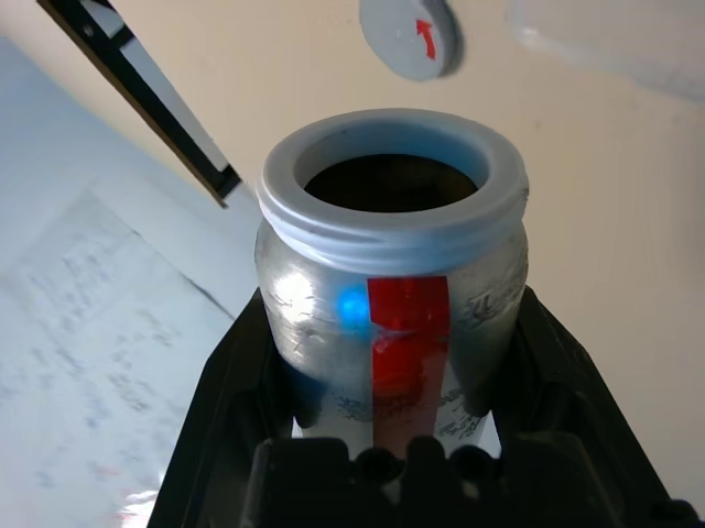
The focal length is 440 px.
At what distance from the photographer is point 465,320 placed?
7.3 centimetres

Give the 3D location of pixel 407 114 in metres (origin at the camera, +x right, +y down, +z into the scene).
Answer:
(0.011, -0.033, 0.092)

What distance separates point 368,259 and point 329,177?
1.31 inches

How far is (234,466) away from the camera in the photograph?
0.073 metres

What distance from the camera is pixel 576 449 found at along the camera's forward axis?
0.062 meters

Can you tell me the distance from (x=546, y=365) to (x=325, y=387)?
0.041 metres

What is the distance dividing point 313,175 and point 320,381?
41 millimetres

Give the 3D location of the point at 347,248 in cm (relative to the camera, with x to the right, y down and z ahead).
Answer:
(-0.1, -0.3, 6.6)

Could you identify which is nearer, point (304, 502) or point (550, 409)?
point (304, 502)

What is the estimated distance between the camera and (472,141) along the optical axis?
8.5 cm

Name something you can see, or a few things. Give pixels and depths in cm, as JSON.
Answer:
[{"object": "bottle", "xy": [386, 275], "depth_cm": 6.9}]

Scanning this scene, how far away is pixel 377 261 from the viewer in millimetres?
67

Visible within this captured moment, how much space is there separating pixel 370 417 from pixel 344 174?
51 mm

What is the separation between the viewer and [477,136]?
0.279ft

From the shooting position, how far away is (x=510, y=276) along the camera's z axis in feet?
0.249

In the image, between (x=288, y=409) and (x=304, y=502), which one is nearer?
(x=304, y=502)

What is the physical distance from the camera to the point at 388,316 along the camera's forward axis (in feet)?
0.226
